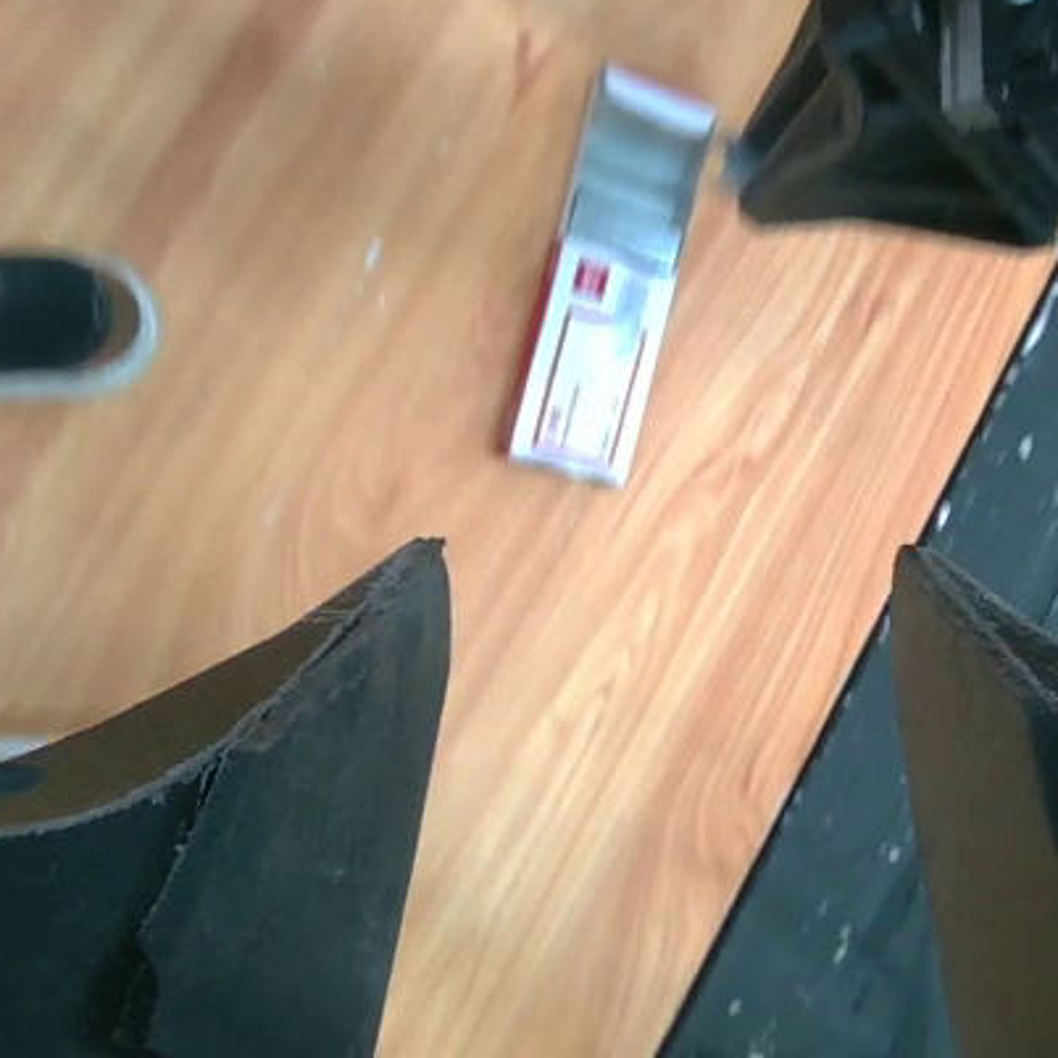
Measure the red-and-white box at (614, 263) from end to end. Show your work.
Real size ≈ 12.1 cm
Edges: (563, 468), (660, 85)
Size in the image = √((660 - 563)² + (468 - 85)²) = 395 px
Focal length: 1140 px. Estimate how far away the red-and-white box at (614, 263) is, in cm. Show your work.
Distance = focal length × real size / size in the image = 1140 × 12.1 / 395 = 34.9 cm
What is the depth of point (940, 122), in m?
0.189
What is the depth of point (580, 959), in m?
0.366
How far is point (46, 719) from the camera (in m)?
0.299
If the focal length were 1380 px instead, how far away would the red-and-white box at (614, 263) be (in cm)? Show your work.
Distance = focal length × real size / size in the image = 1380 × 12.1 / 395 = 42.3 cm
